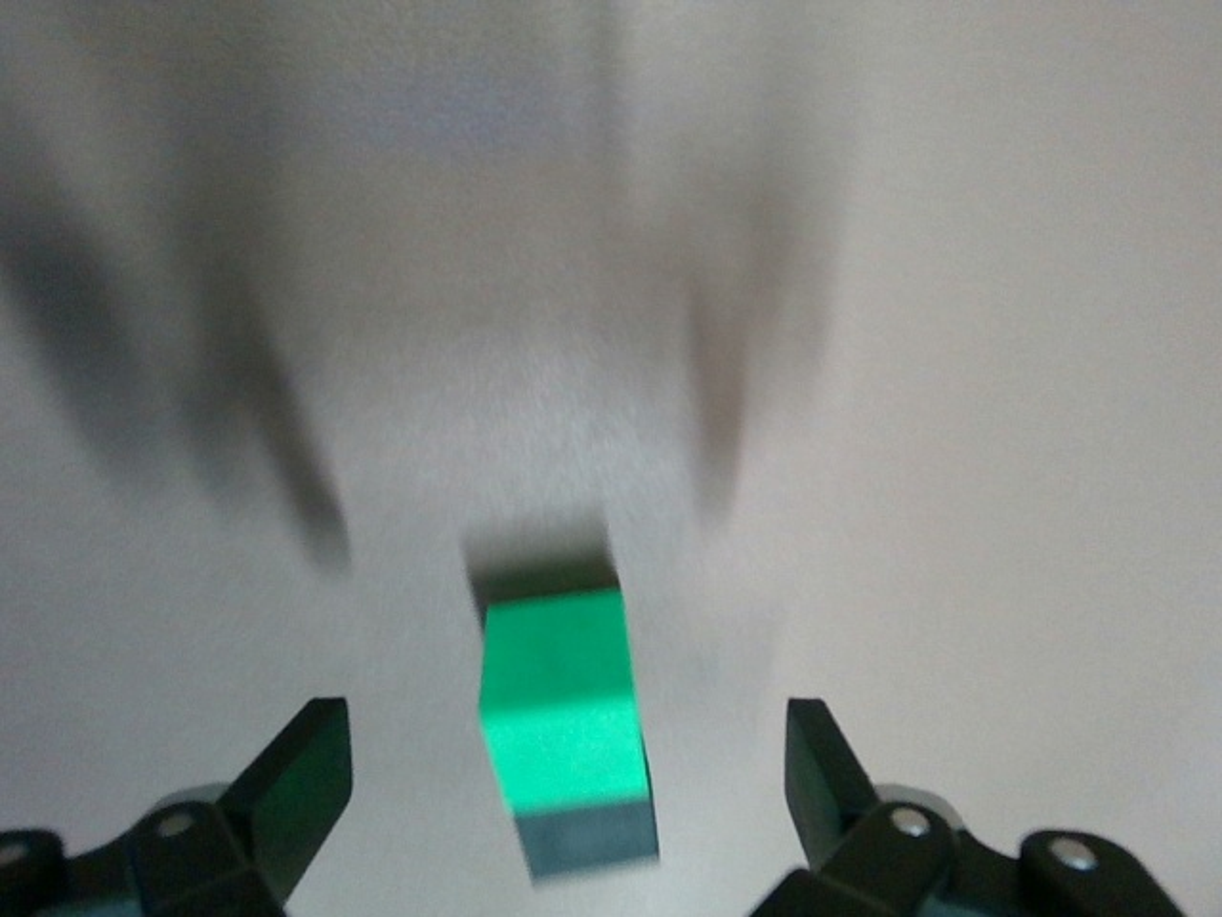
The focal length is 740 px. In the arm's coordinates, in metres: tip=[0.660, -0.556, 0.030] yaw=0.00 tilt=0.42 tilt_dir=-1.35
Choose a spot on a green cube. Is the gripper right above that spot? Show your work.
Green cube: pixel (545, 570)
Going straight down, the gripper lands at: (569, 734)
Error right in the image ≈ -0.004 m
Error up in the image ≈ 0.019 m
Image right, in the arm's axes = (cos(yaw), sin(yaw)) = (cos(0.00), sin(0.00)) = (1.000, 0.000)
Image up, in the arm's axes = (-sin(yaw), cos(yaw)) = (0.000, 1.000)
Move = error right × image right + error up × image up = -0.004 × (1.000, 0.000) + 0.019 × (0.000, 1.000) = (-0.004, 0.019) m
Goal = tip + move = (0.660, -0.556) + (-0.004, 0.019) = (0.656, -0.537) m
Distance to move = √((-0.004)² + 0.019²) = 0.019 m
Lined up (within 0.02 m)? 0.019 < 0.02, so yes
